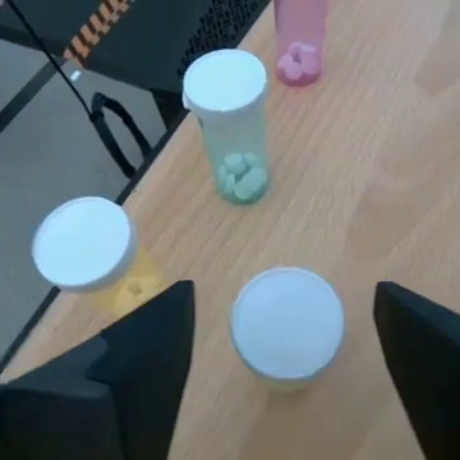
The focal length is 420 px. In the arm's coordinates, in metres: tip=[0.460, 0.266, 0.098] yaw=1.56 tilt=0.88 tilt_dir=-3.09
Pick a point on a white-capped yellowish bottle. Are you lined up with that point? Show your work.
White-capped yellowish bottle: pixel (286, 323)
Spot straight below the gripper: (284, 306)
Offset right in the image: about 0.000 m
Offset up in the image: about -0.008 m
Image right, in the arm's axes = (cos(yaw), sin(yaw)) = (cos(1.56), sin(1.56)) = (0.011, 1.000)
Image up, in the arm's axes = (-sin(yaw), cos(yaw)) = (-1.000, 0.011)
Move = offset right * image right + offset up * image up = 0.000 * (0.011, 1.000) + (-0.008) * (-1.000, 0.011) = (0.008, 0.000) m
Goal = tip + move = (0.460, 0.266) + (0.008, 0.000) = (0.468, 0.266) m
Length of the move = sqrt(0.008^2 + 0.000^2) = 0.008 m
Lined up (within 0.02 m)? 0.008 < 0.02, so yes
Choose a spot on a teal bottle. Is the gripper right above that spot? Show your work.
Teal bottle: pixel (226, 122)
Spot straight below the gripper: (284, 306)
Offset right in the image: about -0.017 m
Offset up in the image: about 0.062 m
Image right, in the arm's axes = (cos(yaw), sin(yaw)) = (cos(1.56), sin(1.56)) = (0.011, 1.000)
Image up, in the arm's axes = (-sin(yaw), cos(yaw)) = (-1.000, 0.011)
Move = offset right * image right + offset up * image up = -0.017 * (0.011, 1.000) + 0.062 * (-1.000, 0.011) = (-0.062, -0.016) m
Goal = tip + move = (0.460, 0.266) + (-0.062, -0.016) = (0.398, 0.250) m
Length of the move = sqrt((-0.062)^2 + (-0.016)^2) = 0.064 m
Lined up (within 0.02 m)? 0.064 >= 0.02, so no
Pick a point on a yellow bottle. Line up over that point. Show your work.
Yellow bottle: pixel (84, 243)
Spot straight below the gripper: (284, 306)
Offset right in the image: about -0.052 m
Offset up in the image: about 0.014 m
Image right, in the arm's axes = (cos(yaw), sin(yaw)) = (cos(1.56), sin(1.56)) = (0.011, 1.000)
Image up, in the arm's axes = (-sin(yaw), cos(yaw)) = (-1.000, 0.011)
Move = offset right * image right + offset up * image up = -0.052 * (0.011, 1.000) + 0.014 * (-1.000, 0.011) = (-0.015, -0.052) m
Goal = tip + move = (0.460, 0.266) + (-0.015, -0.052) = (0.445, 0.214) m
Length of the move = sqrt((-0.015)^2 + (-0.052)^2) = 0.054 m
Already lined up (within 0.02 m)? 0.054 >= 0.02, so no
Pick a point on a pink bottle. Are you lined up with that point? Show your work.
Pink bottle: pixel (300, 37)
Spot straight below the gripper: (284, 306)
Offset right in the image: about 0.014 m
Offset up in the image: about 0.136 m
Image right, in the arm's axes = (cos(yaw), sin(yaw)) = (cos(1.56), sin(1.56)) = (0.011, 1.000)
Image up, in the arm's axes = (-sin(yaw), cos(yaw)) = (-1.000, 0.011)
Move = offset right * image right + offset up * image up = 0.014 * (0.011, 1.000) + 0.136 * (-1.000, 0.011) = (-0.136, 0.015) m
Goal = tip + move = (0.460, 0.266) + (-0.136, 0.015) = (0.324, 0.281) m
Length of the move = sqrt((-0.136)^2 + 0.015^2) = 0.137 m
Lined up (within 0.02 m)? 0.137 >= 0.02, so no
